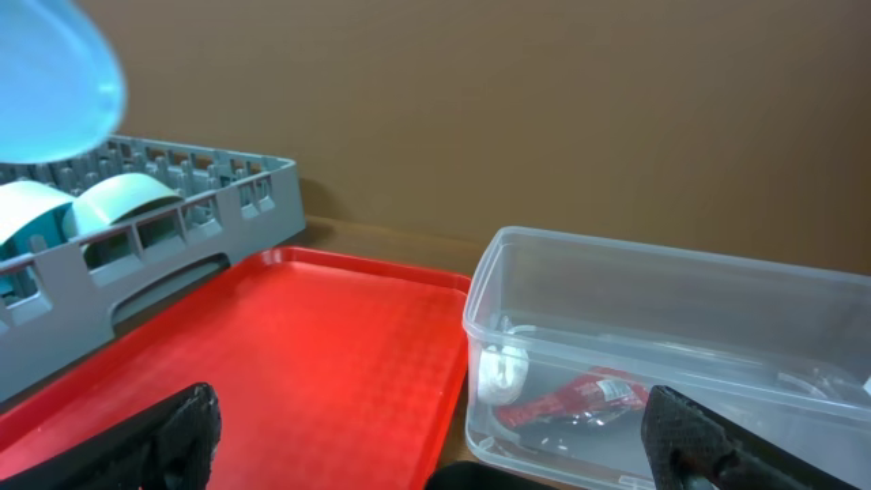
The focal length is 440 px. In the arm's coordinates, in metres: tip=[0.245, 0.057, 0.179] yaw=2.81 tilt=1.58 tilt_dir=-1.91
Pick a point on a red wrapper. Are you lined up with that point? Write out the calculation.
Red wrapper: at (594, 394)
Going straight down, the gripper lands: below the image
Offset right in the image ~ 0.116 m
Offset up in the image ~ 0.158 m
Image right, in the arm's axes = (cos(yaw), sin(yaw)) = (cos(2.81), sin(2.81)) = (-0.946, 0.326)
Image up, in the arm's axes = (-sin(yaw), cos(yaw)) = (-0.326, -0.946)
Move = offset right * image right + offset up * image up = 0.116 * (-0.946, 0.326) + 0.158 * (-0.326, -0.946) = (-0.161, -0.112) m
Target = tip + move = (0.245, 0.057) + (-0.161, -0.112) = (0.084, -0.055) m
Distance to move = sqrt((-0.161)**2 + (-0.112)**2) = 0.196 m
Lined up (within 0.02 m)? 0.196 >= 0.02, so no
